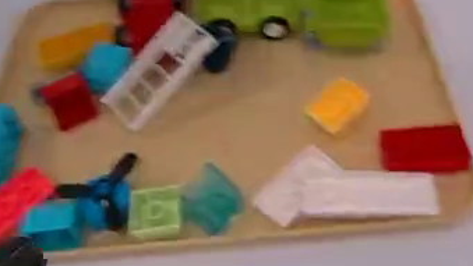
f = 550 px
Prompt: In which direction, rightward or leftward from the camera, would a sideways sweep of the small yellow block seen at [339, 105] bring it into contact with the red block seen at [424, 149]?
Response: rightward

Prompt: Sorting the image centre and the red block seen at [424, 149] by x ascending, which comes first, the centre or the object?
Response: the centre

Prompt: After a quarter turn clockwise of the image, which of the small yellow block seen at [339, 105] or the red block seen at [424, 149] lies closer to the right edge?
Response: the small yellow block

